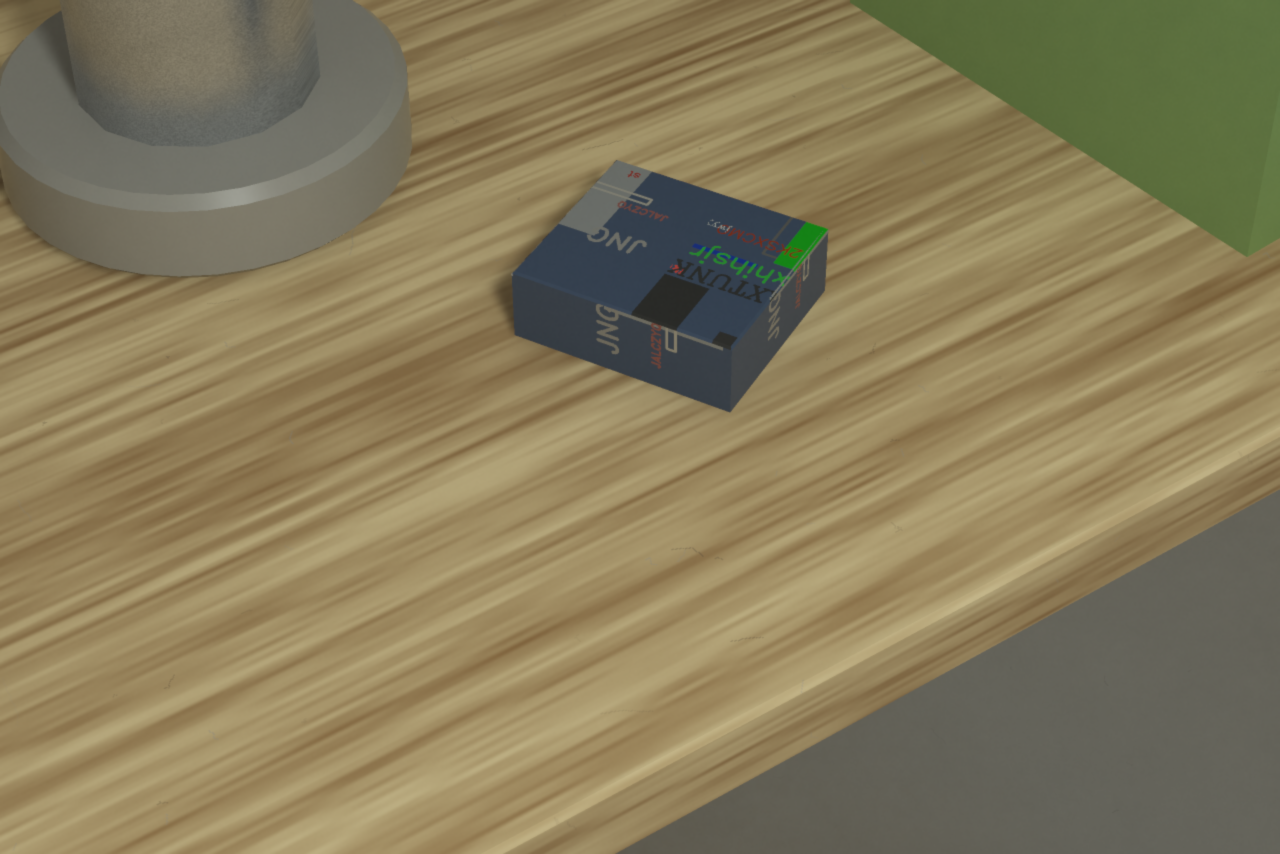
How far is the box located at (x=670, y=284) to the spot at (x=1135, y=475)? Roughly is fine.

16 cm

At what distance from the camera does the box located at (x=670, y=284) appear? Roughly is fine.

83 cm

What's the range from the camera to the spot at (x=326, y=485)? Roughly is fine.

80 cm

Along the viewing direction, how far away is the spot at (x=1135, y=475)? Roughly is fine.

80 cm

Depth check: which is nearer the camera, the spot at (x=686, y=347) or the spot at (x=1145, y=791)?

The spot at (x=686, y=347)

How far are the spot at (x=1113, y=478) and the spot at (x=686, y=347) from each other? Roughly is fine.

14 cm

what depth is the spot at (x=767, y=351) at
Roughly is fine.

83 cm

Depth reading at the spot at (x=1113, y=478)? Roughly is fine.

80 cm

